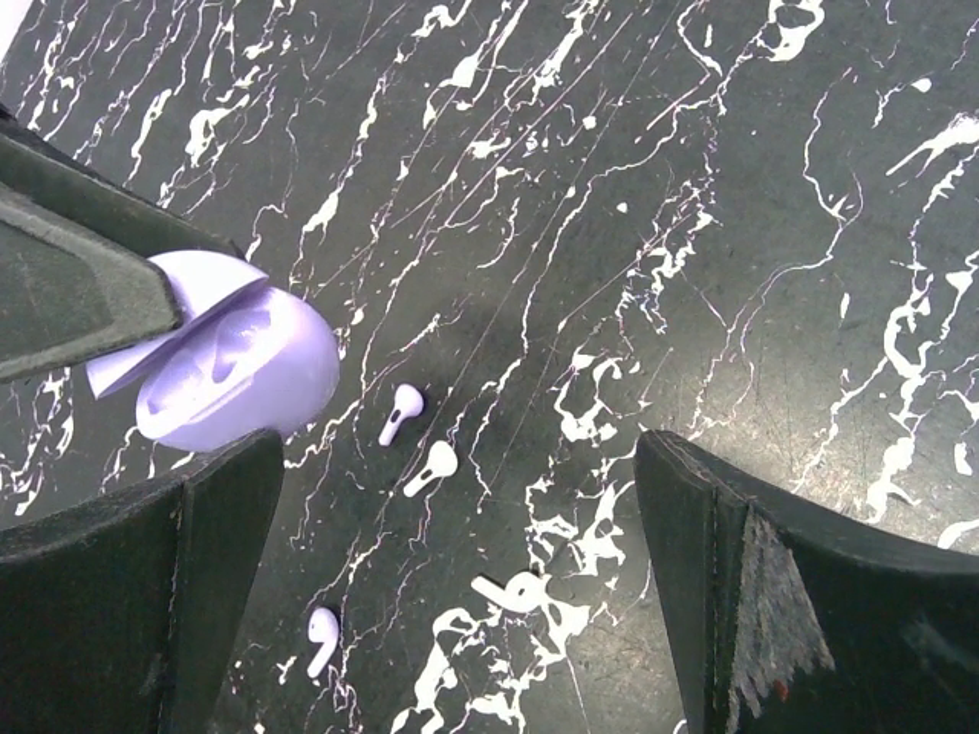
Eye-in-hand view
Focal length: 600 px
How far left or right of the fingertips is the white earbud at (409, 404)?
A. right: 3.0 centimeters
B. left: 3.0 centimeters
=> B. left: 3.0 centimeters
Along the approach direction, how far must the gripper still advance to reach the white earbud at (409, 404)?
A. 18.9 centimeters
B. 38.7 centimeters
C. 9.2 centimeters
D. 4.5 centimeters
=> C. 9.2 centimeters
